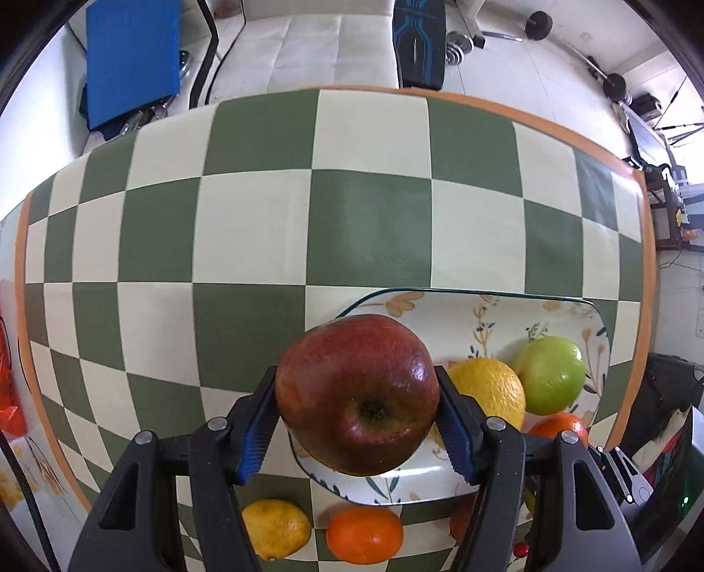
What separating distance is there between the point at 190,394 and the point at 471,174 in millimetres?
260

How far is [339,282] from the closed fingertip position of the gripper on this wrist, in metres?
0.058

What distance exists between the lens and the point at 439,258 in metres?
0.169

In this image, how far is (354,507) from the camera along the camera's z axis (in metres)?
0.171

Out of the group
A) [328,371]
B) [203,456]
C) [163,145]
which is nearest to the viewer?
[203,456]

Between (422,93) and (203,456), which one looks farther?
(422,93)

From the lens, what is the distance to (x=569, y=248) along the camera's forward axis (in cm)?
17.7

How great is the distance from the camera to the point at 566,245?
0.579 ft

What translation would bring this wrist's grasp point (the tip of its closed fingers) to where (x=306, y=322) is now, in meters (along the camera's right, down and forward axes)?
(-0.030, -0.020, 0.037)

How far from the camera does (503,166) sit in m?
0.167

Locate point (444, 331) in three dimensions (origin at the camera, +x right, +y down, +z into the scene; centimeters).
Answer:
(5.6, 2.0, 16.2)

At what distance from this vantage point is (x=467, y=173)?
16.5 cm

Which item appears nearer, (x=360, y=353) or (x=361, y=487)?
(x=360, y=353)

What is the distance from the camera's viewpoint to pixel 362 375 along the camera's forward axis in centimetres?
8.2

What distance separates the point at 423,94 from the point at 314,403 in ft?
0.720

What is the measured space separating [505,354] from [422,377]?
122mm

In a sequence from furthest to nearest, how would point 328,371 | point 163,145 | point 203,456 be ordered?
point 163,145 → point 328,371 → point 203,456

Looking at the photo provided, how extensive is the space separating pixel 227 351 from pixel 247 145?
0.463 feet

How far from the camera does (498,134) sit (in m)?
0.164

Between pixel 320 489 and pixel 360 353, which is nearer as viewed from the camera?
pixel 360 353

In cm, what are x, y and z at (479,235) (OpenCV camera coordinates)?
(8.7, -4.5, 17.0)

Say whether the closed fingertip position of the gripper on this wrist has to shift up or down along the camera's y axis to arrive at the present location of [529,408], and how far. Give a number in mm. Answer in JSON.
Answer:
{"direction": "down", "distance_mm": 36}

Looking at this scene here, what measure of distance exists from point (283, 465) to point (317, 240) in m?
0.169

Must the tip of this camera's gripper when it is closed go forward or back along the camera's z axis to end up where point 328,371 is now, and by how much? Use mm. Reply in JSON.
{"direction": "back", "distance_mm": 48}

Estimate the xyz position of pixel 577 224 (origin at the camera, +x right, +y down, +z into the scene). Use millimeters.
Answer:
(203, -68, 176)

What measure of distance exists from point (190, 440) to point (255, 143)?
0.176 metres

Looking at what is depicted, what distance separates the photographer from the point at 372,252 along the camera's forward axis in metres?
0.166
